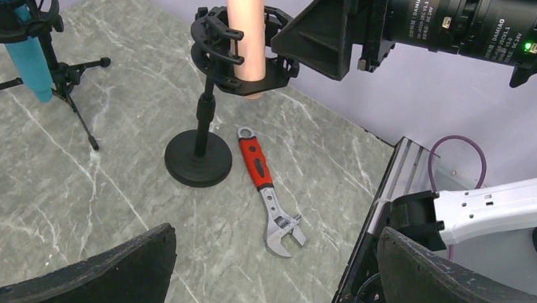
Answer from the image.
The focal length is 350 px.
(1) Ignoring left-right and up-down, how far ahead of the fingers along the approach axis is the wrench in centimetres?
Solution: 22.6 centimetres
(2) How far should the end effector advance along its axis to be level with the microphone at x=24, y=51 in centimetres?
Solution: 28.3 centimetres
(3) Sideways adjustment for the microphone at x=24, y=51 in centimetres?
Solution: left by 29.9 centimetres
